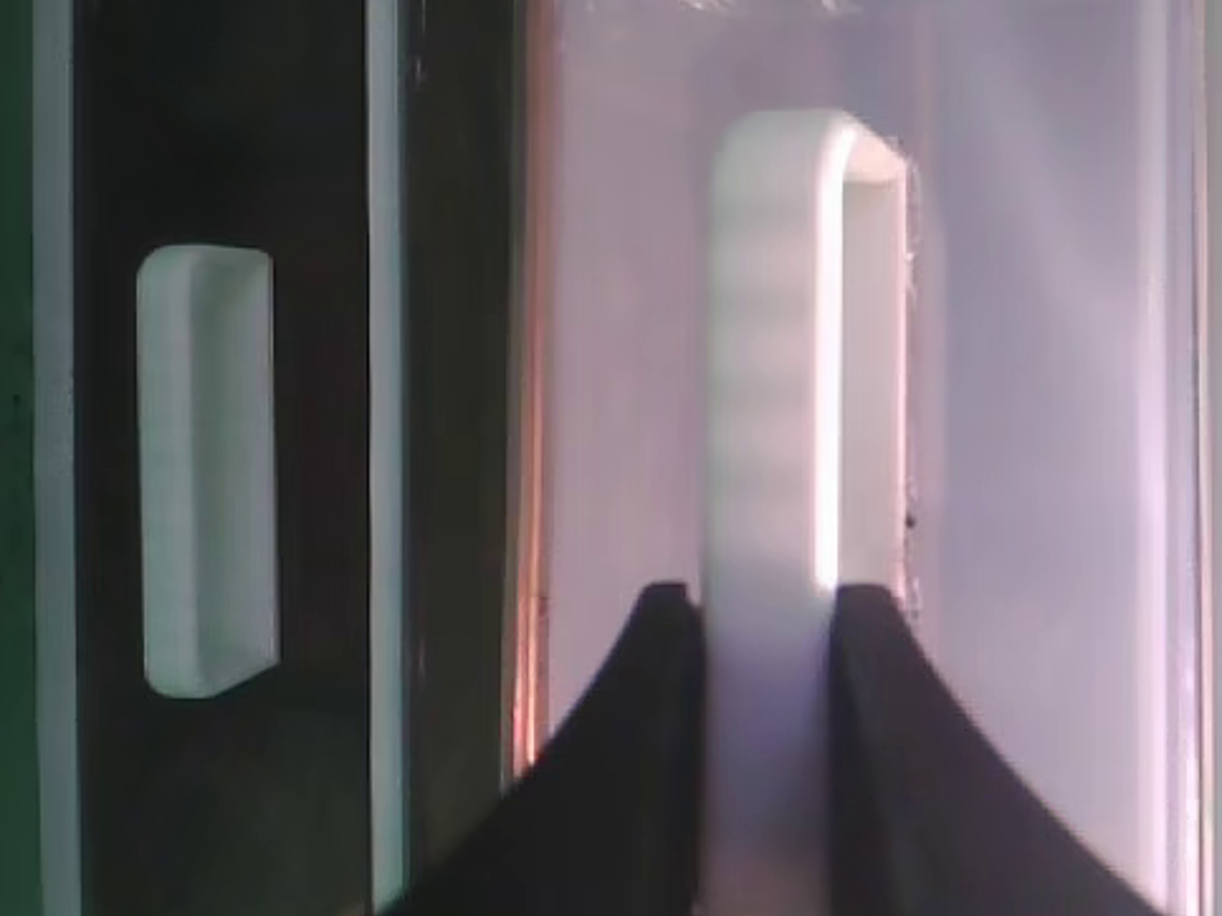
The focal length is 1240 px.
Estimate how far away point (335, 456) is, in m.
0.288
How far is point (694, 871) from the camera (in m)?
0.100
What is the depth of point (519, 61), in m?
0.276
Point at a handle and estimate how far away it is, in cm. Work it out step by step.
Pixel: (201, 292)
Edge pixels: (201, 245), (212, 693)
Size in the image = √((212 − 201)² + (693 − 245)²) = 448 px
Physical size ≈ 9.7 cm
Depth = focal length × physical size ÷ size in the image = 1240 × 9.7 ÷ 448 = 26.8 cm
